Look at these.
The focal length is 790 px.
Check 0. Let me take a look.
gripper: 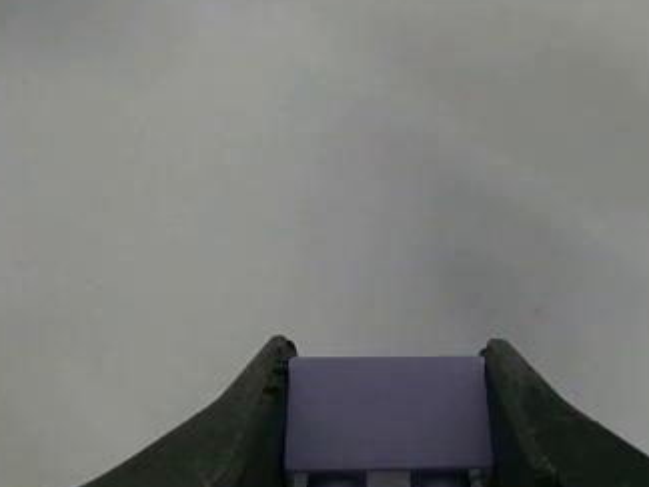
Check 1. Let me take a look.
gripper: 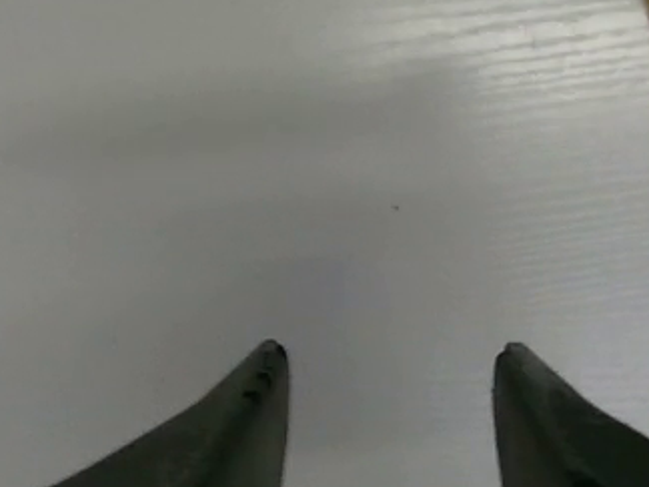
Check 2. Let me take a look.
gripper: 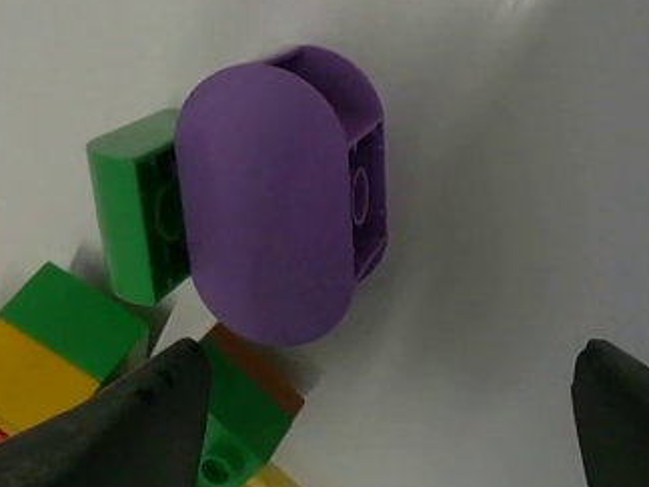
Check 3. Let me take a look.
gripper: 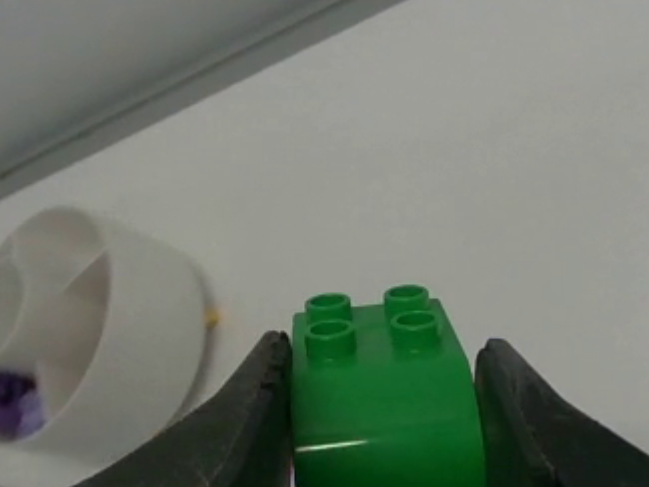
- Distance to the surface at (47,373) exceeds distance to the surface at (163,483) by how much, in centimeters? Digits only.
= 37.9
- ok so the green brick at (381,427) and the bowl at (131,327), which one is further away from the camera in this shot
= bowl
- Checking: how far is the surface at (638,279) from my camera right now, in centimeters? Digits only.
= 36.4
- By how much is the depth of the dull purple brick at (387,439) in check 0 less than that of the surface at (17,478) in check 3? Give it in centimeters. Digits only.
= 47.4
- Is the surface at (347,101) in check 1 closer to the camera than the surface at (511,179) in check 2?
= No.
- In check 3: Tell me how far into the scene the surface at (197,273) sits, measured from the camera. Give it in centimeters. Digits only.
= 54.7
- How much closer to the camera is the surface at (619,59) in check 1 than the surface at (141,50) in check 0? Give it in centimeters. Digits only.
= 10.7
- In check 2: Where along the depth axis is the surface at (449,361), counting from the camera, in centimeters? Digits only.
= 20.2
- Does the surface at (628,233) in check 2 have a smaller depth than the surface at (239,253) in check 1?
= Yes.
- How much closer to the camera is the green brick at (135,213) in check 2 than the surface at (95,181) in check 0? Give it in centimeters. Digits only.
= 22.3
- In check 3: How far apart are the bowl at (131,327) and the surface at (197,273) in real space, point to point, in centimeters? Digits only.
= 10.3
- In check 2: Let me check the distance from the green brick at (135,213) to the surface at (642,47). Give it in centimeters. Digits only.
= 11.1
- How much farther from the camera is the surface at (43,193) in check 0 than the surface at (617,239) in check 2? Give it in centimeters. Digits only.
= 22.5
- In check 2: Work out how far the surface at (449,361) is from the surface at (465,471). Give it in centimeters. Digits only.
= 3.4
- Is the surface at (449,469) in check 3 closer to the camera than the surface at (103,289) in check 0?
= Yes.
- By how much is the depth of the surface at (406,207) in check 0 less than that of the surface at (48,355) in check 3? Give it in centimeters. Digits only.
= 15.3
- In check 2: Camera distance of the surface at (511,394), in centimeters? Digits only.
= 19.9
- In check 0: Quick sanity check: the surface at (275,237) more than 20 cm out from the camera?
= Yes.
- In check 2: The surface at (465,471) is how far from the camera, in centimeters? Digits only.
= 21.2
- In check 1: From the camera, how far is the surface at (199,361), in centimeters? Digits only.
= 30.1
